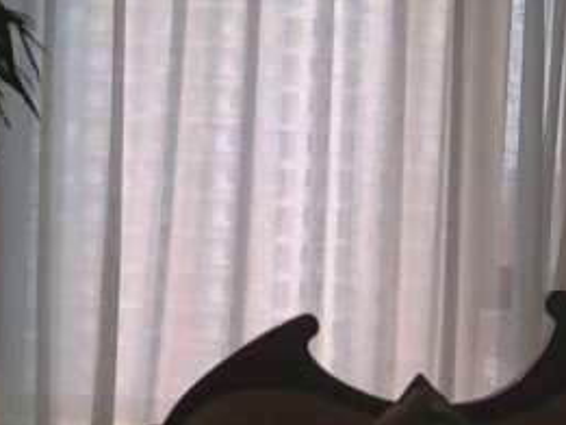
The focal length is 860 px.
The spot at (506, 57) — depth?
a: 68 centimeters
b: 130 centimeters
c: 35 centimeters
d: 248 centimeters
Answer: d: 248 centimeters
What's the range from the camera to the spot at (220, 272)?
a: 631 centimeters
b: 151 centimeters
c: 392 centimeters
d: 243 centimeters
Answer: d: 243 centimeters
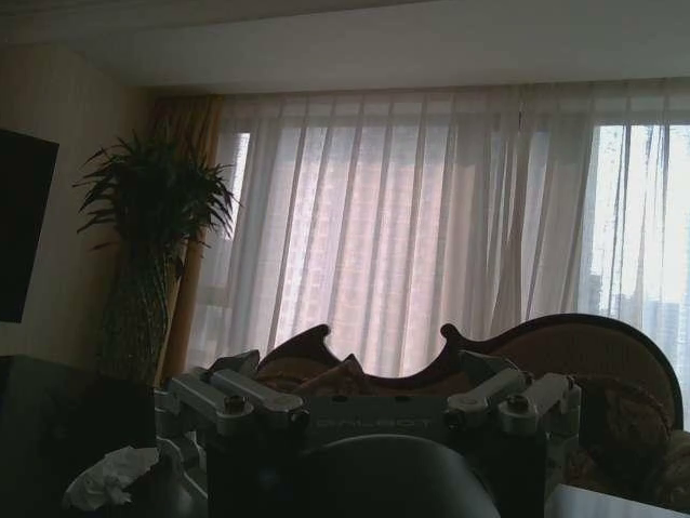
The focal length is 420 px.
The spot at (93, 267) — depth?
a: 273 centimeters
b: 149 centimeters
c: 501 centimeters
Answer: a: 273 centimeters
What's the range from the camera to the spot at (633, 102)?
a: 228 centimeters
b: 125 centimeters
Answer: a: 228 centimeters
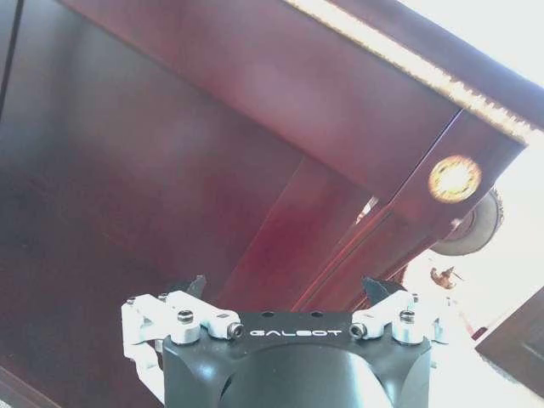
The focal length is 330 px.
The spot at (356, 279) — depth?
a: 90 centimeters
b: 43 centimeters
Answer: b: 43 centimeters
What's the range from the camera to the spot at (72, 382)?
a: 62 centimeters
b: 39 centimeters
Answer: a: 62 centimeters
